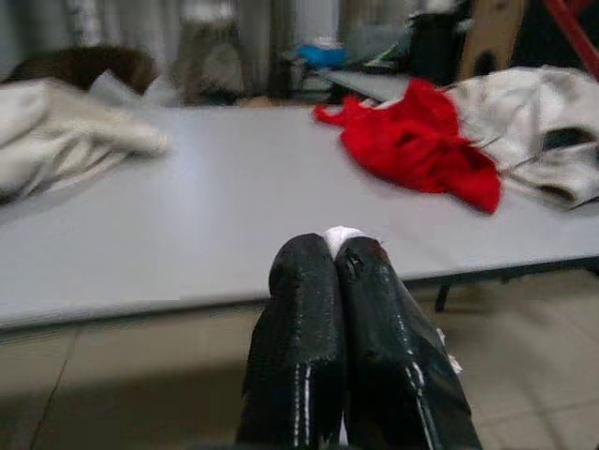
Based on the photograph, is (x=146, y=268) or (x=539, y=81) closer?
(x=146, y=268)

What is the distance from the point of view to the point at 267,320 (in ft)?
0.227

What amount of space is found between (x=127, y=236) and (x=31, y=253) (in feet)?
0.258

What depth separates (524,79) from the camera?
67.0 centimetres

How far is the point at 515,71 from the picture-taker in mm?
697

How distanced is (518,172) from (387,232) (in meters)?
0.277

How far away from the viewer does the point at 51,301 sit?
0.283 metres

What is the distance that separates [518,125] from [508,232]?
0.281m

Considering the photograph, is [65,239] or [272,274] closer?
[272,274]

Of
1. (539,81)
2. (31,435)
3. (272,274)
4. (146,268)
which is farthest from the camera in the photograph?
(31,435)

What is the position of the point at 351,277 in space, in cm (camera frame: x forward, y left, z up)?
(7.6, -1.0, -1.0)

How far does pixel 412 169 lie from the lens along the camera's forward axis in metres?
0.490

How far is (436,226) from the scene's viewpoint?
0.418 meters

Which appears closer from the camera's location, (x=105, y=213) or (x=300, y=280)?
(x=300, y=280)

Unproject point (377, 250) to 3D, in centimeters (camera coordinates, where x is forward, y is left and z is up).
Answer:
(8.4, -1.6, -0.6)

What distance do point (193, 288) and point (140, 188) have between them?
0.217m

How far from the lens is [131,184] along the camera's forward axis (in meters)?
0.476

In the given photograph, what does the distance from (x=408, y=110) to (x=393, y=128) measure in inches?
2.55

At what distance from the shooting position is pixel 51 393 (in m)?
0.967

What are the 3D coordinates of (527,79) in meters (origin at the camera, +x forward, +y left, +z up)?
(0.668, -0.394, 0.256)

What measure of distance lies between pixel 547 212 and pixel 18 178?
0.602 meters

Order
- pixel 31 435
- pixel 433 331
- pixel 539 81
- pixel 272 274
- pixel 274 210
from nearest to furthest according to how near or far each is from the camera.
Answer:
pixel 433 331
pixel 272 274
pixel 274 210
pixel 539 81
pixel 31 435

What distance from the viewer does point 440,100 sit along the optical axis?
64.1 centimetres
